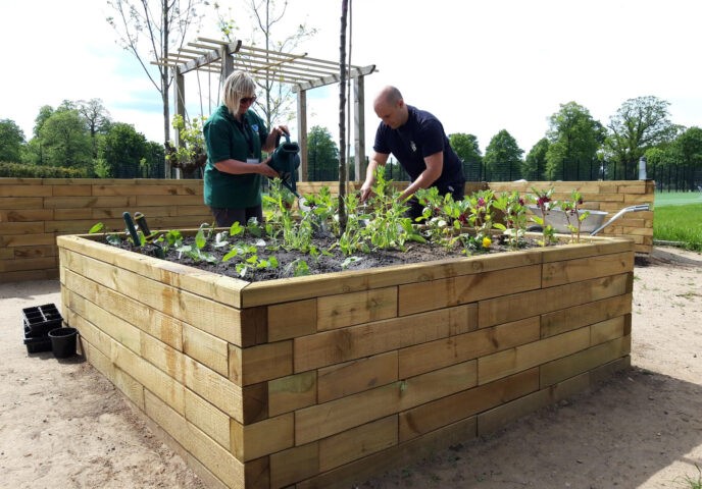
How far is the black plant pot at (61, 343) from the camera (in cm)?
313.1
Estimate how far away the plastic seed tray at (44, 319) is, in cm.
351.0
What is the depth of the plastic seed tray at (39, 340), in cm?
327.3
